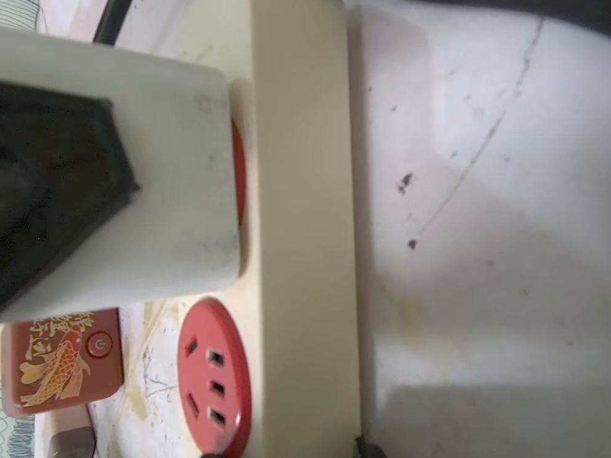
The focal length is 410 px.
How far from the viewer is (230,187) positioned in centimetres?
8.5

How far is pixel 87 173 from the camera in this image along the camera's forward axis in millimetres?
62

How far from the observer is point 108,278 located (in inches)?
2.78

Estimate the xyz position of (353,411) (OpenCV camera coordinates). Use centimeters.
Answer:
(1.1, 4.0, 9.7)

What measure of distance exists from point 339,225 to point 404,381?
3.8 centimetres

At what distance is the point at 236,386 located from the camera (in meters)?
0.087

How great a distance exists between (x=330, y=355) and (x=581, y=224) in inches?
2.14

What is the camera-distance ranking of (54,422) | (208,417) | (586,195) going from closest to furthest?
(586,195)
(208,417)
(54,422)

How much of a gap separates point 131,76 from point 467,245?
74 mm

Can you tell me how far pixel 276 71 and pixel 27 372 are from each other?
0.707 ft

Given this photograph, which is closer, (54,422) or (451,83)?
(451,83)

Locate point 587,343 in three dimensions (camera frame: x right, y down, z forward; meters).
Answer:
(0.048, 0.018, 0.073)

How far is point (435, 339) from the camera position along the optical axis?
0.307 ft

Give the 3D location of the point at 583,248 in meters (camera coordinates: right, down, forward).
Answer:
(0.047, 0.003, 0.073)

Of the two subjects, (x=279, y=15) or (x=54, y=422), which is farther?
(x=54, y=422)

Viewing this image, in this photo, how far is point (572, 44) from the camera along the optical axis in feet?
0.245

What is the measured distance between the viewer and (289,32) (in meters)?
0.092

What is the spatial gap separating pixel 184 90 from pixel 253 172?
20mm

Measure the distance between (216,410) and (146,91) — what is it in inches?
2.64

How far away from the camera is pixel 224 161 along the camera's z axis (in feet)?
0.276

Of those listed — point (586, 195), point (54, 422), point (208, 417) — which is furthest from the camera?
point (54, 422)

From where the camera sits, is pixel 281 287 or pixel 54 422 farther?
pixel 54 422

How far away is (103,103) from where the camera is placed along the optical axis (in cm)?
6.6
